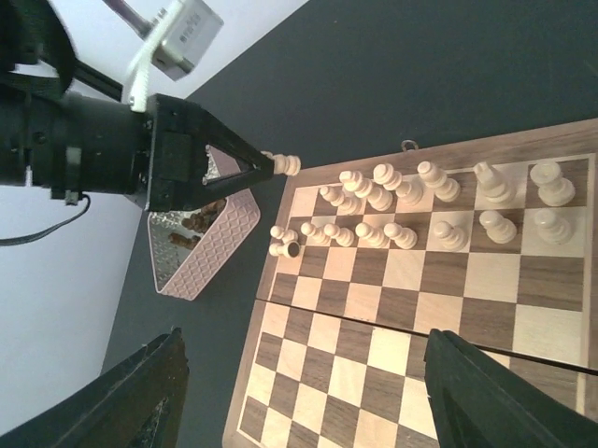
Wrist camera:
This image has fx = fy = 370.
| sideways move to the board at (324, 380) (inches; count right as positive) | 0.7 |
| Up/down (gripper camera) from the gripper axis to the board at (324, 380) | down |
